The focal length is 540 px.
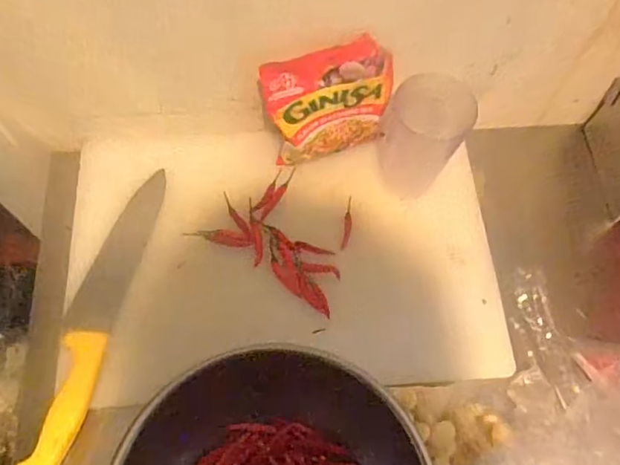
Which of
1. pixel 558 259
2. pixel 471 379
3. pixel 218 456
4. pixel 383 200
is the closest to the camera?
pixel 218 456

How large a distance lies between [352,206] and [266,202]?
3.80 inches

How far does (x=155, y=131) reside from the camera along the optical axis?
0.604 meters

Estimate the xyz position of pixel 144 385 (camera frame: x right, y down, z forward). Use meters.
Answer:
(-0.162, 0.149, 0.531)

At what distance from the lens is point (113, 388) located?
0.517 metres

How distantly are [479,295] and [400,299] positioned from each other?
0.083 metres

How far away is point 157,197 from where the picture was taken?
1.992 ft

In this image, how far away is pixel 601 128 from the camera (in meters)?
0.659

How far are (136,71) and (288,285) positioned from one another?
0.275 metres

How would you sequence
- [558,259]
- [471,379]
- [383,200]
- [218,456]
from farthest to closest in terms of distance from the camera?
[558,259] > [383,200] > [471,379] > [218,456]

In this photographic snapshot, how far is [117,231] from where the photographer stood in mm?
585

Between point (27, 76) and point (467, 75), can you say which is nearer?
point (27, 76)

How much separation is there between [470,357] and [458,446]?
0.369ft

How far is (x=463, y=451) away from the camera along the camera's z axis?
473mm

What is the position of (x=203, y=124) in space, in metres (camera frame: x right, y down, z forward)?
(-0.120, -0.122, 0.611)

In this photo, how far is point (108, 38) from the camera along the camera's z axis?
1.767 feet

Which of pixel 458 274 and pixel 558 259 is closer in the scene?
pixel 458 274

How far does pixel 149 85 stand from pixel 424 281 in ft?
1.197

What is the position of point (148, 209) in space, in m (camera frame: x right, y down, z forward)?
(-0.179, -0.026, 0.601)

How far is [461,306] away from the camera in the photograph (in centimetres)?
58.3

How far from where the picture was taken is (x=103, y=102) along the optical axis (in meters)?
0.573

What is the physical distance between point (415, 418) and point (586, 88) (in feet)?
1.384
